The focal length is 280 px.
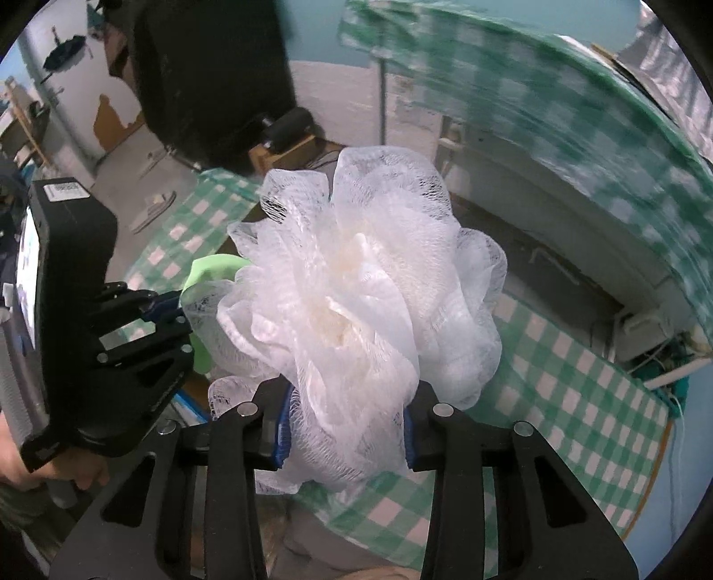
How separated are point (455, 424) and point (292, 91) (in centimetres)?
126.5

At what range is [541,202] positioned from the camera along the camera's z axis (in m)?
0.67

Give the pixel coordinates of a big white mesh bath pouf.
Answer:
(365, 303)

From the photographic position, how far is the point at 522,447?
0.05 metres

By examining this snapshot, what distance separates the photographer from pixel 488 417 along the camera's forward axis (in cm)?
29.7

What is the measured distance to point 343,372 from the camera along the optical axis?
0.08m

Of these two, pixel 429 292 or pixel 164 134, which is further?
pixel 164 134

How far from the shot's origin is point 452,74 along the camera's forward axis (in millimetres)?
268

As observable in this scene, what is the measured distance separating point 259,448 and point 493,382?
34.6cm

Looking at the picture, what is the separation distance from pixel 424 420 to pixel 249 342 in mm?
65

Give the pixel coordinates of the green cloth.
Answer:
(209,276)

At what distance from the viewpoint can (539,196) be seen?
0.66 meters

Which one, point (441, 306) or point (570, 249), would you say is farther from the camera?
point (570, 249)

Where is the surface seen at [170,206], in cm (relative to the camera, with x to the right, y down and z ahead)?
(-81.7, -38.2, 105.5)

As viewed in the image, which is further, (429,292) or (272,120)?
(272,120)

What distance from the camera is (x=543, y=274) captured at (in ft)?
2.54

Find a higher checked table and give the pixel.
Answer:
(557,116)

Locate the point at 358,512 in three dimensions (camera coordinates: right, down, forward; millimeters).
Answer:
(15, 265, 246)

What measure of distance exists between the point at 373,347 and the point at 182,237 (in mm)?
529

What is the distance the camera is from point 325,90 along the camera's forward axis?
0.86m
